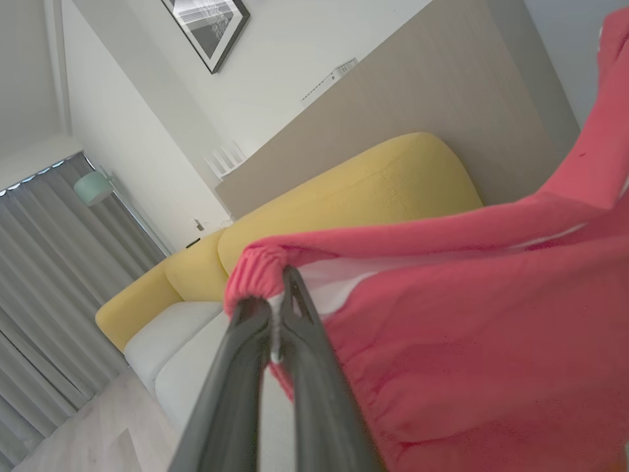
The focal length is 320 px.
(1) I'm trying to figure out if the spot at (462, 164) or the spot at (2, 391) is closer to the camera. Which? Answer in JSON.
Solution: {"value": "spot at (462, 164)"}
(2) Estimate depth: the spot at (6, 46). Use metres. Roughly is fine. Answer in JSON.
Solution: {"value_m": 1.8}
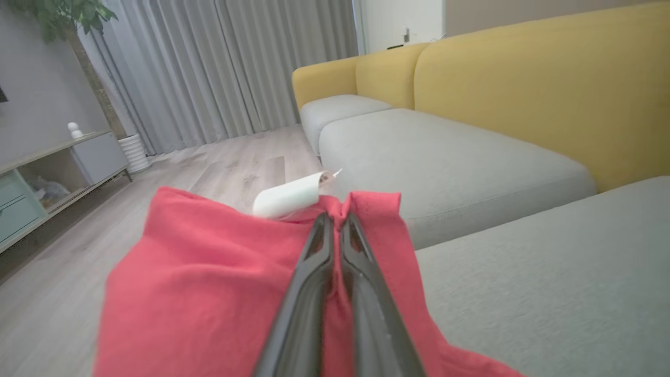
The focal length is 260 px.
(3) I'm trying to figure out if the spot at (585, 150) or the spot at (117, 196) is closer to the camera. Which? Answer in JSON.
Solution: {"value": "spot at (585, 150)"}
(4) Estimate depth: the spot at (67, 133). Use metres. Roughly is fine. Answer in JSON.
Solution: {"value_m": 2.1}
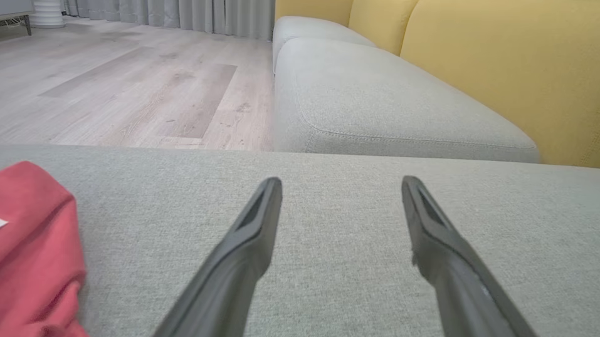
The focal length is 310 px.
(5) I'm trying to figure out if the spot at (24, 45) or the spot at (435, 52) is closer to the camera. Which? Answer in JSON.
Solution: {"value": "spot at (435, 52)"}
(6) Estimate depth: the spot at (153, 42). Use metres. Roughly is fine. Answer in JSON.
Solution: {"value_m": 2.5}
